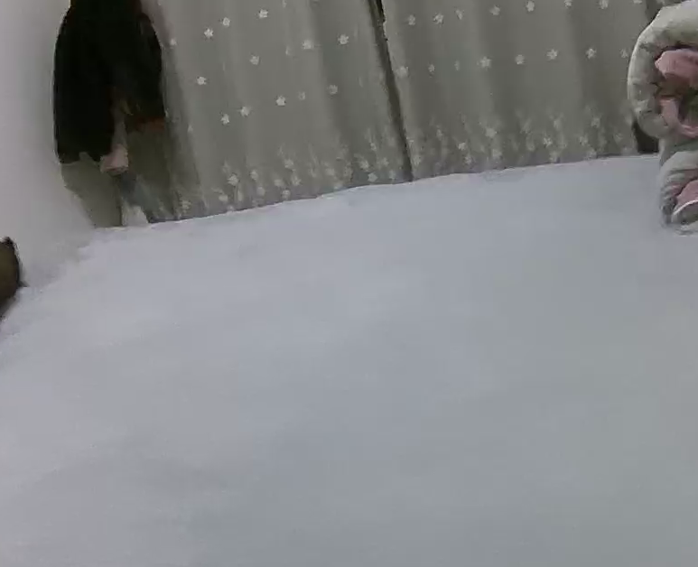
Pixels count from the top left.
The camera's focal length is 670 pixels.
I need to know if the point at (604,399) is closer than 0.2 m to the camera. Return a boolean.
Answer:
false
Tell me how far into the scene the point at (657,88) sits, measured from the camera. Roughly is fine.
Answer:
Somewhere near 0.7 m.
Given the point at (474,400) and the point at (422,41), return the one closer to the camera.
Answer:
Closer: the point at (474,400)
